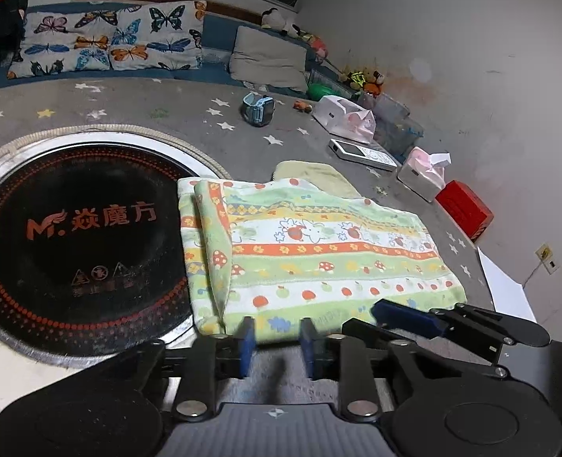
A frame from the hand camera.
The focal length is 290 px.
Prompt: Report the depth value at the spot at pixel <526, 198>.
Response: The z-distance from the camera to the spot at pixel <526, 198> is 123.7cm.

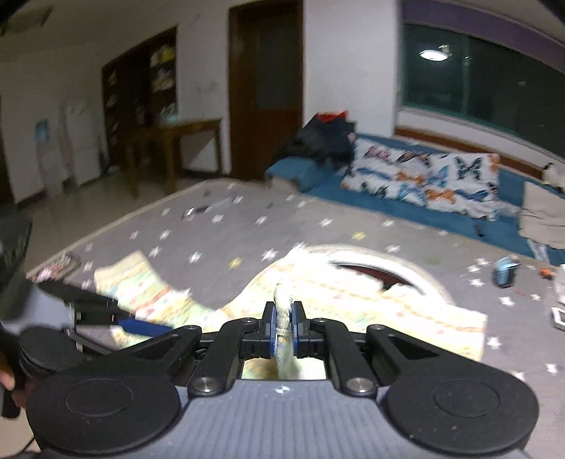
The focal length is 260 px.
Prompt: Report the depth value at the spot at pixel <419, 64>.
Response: The z-distance from the camera to the spot at pixel <419, 64> is 193.9cm.

